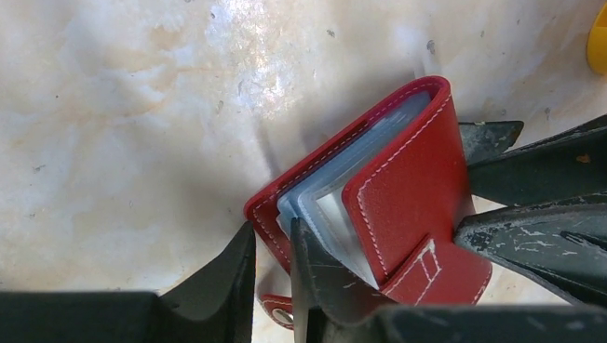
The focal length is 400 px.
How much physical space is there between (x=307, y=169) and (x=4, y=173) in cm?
9.5

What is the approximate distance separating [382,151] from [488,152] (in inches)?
2.89

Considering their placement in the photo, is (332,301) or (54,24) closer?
(332,301)

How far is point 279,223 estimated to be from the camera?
148 millimetres

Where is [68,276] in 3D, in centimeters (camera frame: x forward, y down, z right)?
(12.7, 3.5, -7.8)

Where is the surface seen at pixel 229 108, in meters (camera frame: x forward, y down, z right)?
(0.131, -0.021, -0.024)

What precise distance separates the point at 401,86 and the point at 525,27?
65 mm

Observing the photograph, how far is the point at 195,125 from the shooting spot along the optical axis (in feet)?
0.42

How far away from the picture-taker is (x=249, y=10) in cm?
12.3

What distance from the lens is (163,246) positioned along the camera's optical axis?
0.14m

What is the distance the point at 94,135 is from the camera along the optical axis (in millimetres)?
115

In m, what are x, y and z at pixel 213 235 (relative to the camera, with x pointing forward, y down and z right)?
(0.146, 0.024, -0.033)

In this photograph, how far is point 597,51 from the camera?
0.19 meters

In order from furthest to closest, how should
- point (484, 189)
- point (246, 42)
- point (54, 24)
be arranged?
point (484, 189) > point (246, 42) > point (54, 24)

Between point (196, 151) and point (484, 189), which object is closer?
point (196, 151)

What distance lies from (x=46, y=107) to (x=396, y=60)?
11.8 cm

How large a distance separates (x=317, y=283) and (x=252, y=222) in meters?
0.06

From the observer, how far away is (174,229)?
0.452 ft

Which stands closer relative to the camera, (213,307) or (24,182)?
(213,307)

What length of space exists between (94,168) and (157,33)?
0.04 m

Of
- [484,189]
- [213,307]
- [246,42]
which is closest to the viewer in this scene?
[213,307]

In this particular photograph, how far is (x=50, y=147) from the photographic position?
0.365ft

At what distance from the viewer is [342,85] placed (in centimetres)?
14.7
